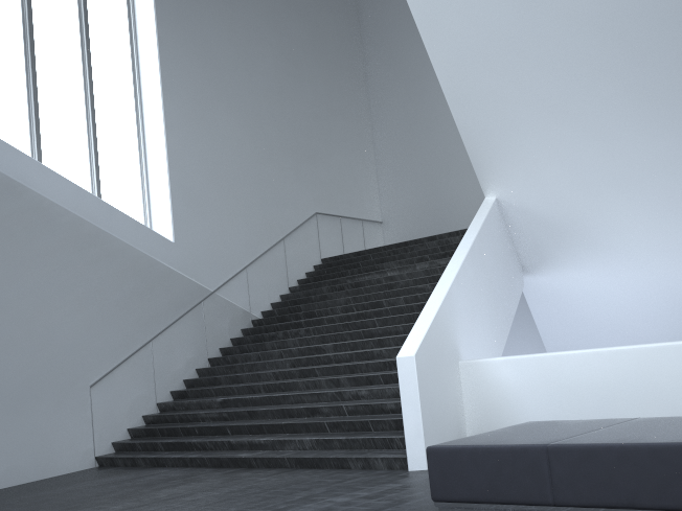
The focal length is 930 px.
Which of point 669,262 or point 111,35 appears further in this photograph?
point 111,35

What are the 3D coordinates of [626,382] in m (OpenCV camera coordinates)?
(3.21, 1.44, 10.30)

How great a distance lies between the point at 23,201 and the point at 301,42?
390 inches

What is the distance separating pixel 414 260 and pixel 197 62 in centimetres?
591

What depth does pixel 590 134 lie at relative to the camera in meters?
13.1

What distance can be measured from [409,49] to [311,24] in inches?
110

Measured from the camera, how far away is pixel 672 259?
14524 mm

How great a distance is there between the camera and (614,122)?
1261 centimetres

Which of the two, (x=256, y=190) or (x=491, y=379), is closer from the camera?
(x=491, y=379)

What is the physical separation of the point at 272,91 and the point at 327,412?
10.2m

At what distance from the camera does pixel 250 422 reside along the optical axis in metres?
13.7

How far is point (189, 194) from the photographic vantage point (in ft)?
59.1

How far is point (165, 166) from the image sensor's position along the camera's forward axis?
17.6m

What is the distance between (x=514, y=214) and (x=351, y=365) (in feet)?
13.7

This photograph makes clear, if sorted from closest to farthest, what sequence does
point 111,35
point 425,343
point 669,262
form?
point 425,343 < point 669,262 < point 111,35

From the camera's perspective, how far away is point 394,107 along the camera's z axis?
24.6m

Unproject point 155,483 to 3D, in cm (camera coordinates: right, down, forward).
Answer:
(-233, 287, 1197)

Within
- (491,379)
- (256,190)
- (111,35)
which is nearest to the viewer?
(491,379)

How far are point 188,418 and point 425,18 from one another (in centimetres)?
732

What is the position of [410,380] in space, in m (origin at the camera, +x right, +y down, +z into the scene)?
(0.78, 1.39, 10.32)

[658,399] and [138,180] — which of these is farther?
[138,180]

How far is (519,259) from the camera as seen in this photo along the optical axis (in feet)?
56.1

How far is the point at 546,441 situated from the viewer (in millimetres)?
6802
